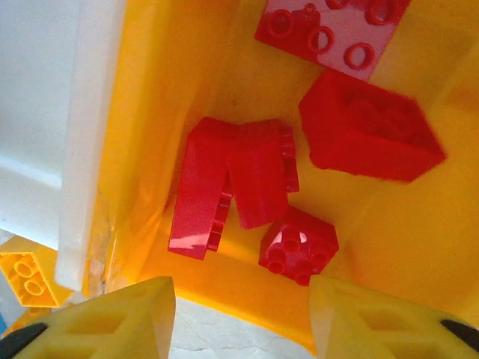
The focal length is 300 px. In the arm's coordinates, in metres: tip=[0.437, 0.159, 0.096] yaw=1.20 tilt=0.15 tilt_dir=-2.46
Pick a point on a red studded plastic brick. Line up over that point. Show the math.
Red studded plastic brick: at (343, 35)
Where the gripper would land: (251, 232)
Gap right in the image ≈ 0.032 m
Gap up in the image ≈ 0.077 m
Image right, in the arm's axes = (cos(yaw), sin(yaw)) = (cos(1.20), sin(1.20)) = (0.362, 0.932)
Image up, in the arm's axes = (-sin(yaw), cos(yaw)) = (-0.932, 0.362)
Move = gap right × image right + gap up × image up = 0.032 × (0.362, 0.932) + 0.077 × (-0.932, 0.362) = (-0.060, 0.058) m
Target = tip + move = (0.437, 0.159) + (-0.060, 0.058) = (0.377, 0.217) m
Distance to move = √((-0.060)² + 0.058²) = 0.083 m
Lined up already (within 0.02 m)? 0.083 ≥ 0.02, so no
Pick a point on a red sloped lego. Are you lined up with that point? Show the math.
Red sloped lego: at (367, 130)
Where the gripper would land: (251, 232)
Gap right in the image ≈ 0.040 m
Gap up in the image ≈ 0.046 m
Image right, in the arm's axes = (cos(yaw), sin(yaw)) = (cos(1.20), sin(1.20)) = (0.362, 0.932)
Image up, in the arm's axes = (-sin(yaw), cos(yaw)) = (-0.932, 0.362)
Move = gap right × image right + gap up × image up = 0.040 × (0.362, 0.932) + 0.046 × (-0.932, 0.362) = (-0.028, 0.054) m
Target = tip + move = (0.437, 0.159) + (-0.028, 0.054) = (0.409, 0.213) m
Distance to move = √((-0.028)² + 0.054²) = 0.061 m
Lined up (within 0.02 m)? 0.061 ≥ 0.02, so no
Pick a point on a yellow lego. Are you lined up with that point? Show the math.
Yellow lego: at (27, 262)
Where the gripper would land: (251, 232)
Gap right in the image ≈ -0.148 m
Gap up in the image ≈ -0.050 m
Image right, in the arm's axes = (cos(yaw), sin(yaw)) = (cos(1.20), sin(1.20)) = (0.362, 0.932)
Image up, in the arm's axes = (-sin(yaw), cos(yaw)) = (-0.932, 0.362)
Move = gap right × image right + gap up × image up = -0.148 × (0.362, 0.932) + (-0.050) × (-0.932, 0.362) = (-0.007, -0.156) m
Target = tip + move = (0.437, 0.159) + (-0.007, -0.156) = (0.430, 0.003) m
Distance to move = √((-0.007)² + (-0.156)²) = 0.156 m
Lined up (within 0.02 m)? 0.156 ≥ 0.02, so no
